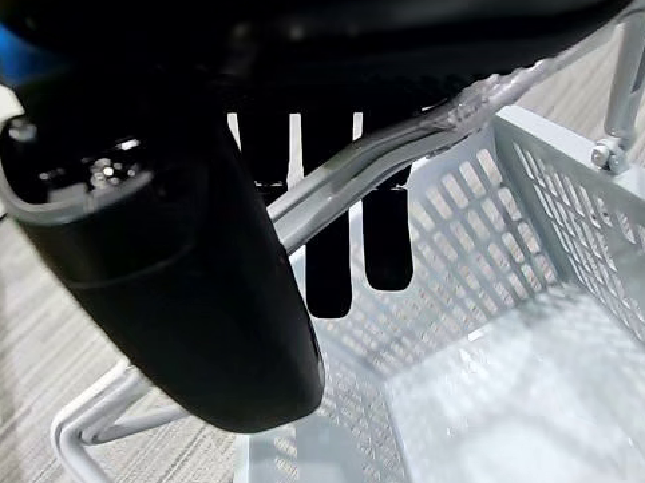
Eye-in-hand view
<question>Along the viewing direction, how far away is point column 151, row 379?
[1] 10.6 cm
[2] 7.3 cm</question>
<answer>[2] 7.3 cm</answer>
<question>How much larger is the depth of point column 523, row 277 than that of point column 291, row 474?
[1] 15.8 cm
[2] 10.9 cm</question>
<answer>[2] 10.9 cm</answer>
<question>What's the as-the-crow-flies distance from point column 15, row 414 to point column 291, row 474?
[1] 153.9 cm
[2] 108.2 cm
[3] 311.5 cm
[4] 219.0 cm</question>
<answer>[1] 153.9 cm</answer>
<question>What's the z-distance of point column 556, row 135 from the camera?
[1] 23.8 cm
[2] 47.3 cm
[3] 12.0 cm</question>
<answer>[1] 23.8 cm</answer>
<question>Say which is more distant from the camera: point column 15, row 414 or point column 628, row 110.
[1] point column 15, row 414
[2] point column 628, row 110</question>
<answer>[1] point column 15, row 414</answer>
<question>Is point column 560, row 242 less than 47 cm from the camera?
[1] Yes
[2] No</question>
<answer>[1] Yes</answer>
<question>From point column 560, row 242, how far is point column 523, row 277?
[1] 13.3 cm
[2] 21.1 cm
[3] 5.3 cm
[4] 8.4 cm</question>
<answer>[3] 5.3 cm</answer>
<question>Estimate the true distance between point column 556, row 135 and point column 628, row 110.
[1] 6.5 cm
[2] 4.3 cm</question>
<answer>[1] 6.5 cm</answer>
